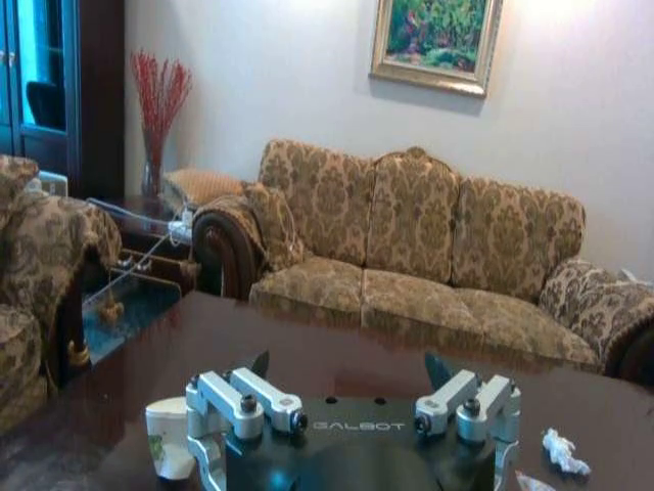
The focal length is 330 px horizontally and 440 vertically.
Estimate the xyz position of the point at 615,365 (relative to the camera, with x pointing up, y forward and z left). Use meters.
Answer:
(-0.381, 1.401, -1.214)

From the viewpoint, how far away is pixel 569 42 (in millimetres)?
2081

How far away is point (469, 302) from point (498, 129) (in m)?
0.999

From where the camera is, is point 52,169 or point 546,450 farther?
point 52,169

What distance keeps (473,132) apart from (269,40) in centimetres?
147.2

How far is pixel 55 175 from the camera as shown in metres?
1.944

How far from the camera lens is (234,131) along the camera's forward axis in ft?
7.804

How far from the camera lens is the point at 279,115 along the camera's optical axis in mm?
2333

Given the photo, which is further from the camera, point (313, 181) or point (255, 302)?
point (313, 181)

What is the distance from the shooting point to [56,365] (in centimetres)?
108.5

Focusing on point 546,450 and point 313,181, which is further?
point 313,181

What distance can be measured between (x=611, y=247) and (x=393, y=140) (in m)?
1.564

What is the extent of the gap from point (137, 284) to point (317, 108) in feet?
4.568

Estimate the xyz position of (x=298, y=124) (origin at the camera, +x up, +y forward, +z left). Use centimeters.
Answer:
(64.9, 232.9, 23.2)

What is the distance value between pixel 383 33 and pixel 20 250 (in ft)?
6.745

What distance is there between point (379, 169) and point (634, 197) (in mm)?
1695

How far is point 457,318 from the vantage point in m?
1.479

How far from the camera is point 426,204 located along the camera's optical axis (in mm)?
2024

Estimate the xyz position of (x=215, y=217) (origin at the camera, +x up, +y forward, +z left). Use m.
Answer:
(0.105, 1.536, 0.543)

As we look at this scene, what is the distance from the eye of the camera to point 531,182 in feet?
7.289

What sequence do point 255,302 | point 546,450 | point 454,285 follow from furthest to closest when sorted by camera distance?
1. point 454,285
2. point 255,302
3. point 546,450

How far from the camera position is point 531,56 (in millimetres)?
2119

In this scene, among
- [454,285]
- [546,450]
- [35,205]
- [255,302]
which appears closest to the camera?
[546,450]
